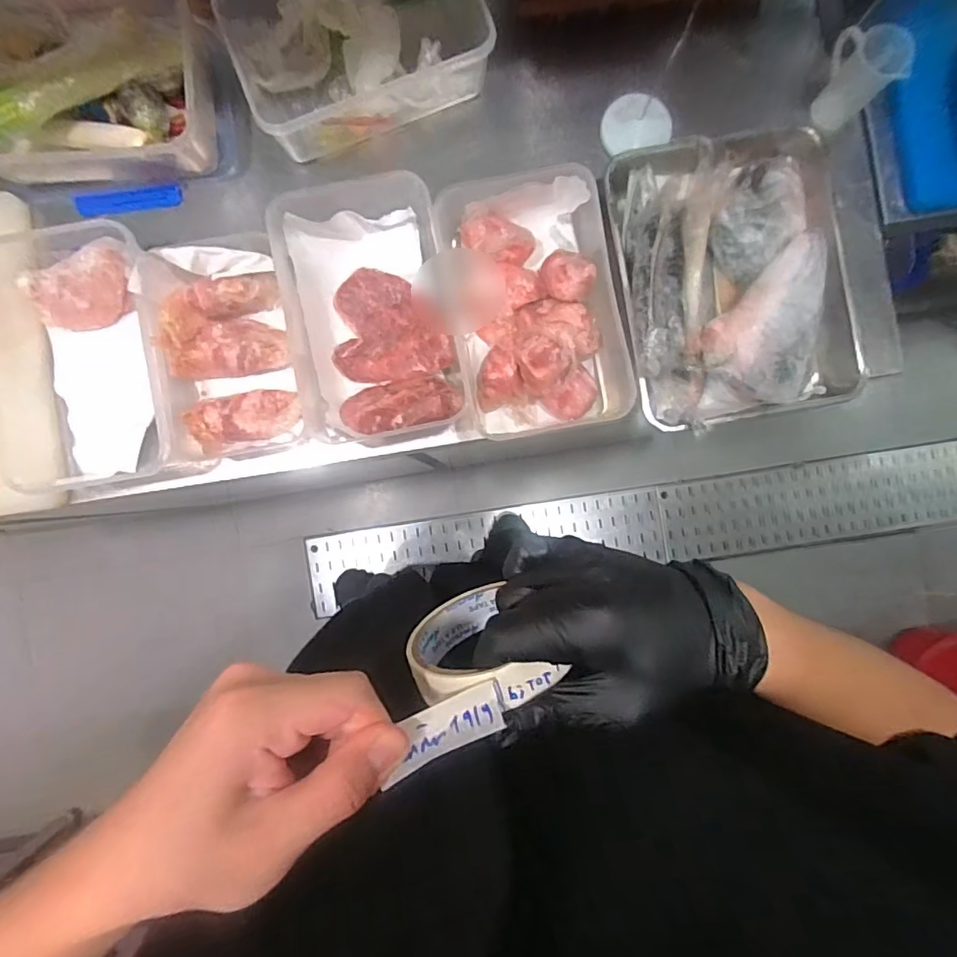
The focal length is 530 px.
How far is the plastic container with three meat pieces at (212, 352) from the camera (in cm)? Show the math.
Edge pixels: (203, 244), (203, 472)
True span ≈ 24.2 cm
Span in the image = 472 − 244 = 228 px
Distance = focal length × true span ÷ span in the image = 530 × 24.2 ÷ 228 = 56.3 cm
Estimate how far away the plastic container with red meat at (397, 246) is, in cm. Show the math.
Edge pixels: (341, 181), (391, 442)
True span ≈ 28.6 cm
Span in the image = √((391 − 341)² + (442 − 181)²) = 266 px
Distance = focal length × true span ÷ span in the image = 530 × 28.6 ÷ 266 = 57.0 cm
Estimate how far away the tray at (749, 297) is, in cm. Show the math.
Edge pixels: (701, 136), (749, 416)
True span ≈ 29.7 cm
Span in the image = √((749 − 701)² + (416 − 136)²) = 284 px
Distance = focal length × true span ÷ span in the image = 530 × 29.7 ÷ 284 = 55.4 cm
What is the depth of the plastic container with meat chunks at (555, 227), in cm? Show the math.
Edge pixels: (508, 175), (559, 431)
True span ≈ 27.0 cm
Span in the image = √((559 − 508)² + (431 − 175)²) = 261 px
Distance = focal length × true span ÷ span in the image = 530 × 27.0 ÷ 261 = 54.8 cm
